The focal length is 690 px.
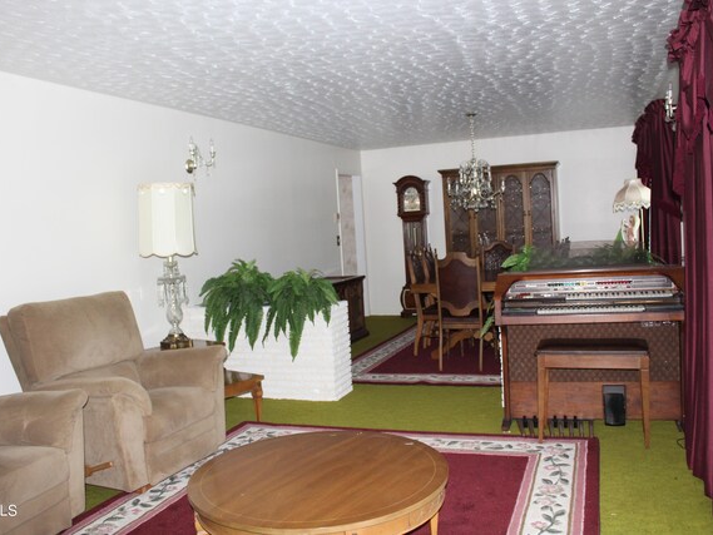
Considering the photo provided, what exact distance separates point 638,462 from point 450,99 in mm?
3593

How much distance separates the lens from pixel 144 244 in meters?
4.77

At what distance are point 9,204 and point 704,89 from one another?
367 cm

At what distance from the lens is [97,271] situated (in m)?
4.73

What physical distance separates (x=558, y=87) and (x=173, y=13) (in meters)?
3.62

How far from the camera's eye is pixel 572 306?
3.84 meters

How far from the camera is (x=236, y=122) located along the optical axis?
21.4 feet

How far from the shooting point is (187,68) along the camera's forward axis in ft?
14.2

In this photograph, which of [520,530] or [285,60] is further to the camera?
[285,60]

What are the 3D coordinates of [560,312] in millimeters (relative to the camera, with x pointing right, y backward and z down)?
(1131, -3826, 250)

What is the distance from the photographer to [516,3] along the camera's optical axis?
11.1 ft

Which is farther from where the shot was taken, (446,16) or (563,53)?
(563,53)

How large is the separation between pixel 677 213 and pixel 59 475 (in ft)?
16.6

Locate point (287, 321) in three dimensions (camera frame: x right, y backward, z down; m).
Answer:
(-0.53, -5.25, 0.41)

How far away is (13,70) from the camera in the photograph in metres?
4.08

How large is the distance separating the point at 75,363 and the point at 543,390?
103 inches

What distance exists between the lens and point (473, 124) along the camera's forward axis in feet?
25.5

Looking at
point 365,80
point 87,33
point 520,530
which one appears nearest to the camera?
point 520,530

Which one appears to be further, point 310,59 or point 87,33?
point 310,59

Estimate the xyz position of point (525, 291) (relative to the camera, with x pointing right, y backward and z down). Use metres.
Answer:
(0.99, -4.03, 0.14)

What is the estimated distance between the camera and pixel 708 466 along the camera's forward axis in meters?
3.00

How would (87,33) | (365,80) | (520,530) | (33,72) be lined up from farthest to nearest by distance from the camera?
(365,80), (33,72), (87,33), (520,530)

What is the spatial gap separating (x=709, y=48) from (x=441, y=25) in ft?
5.12
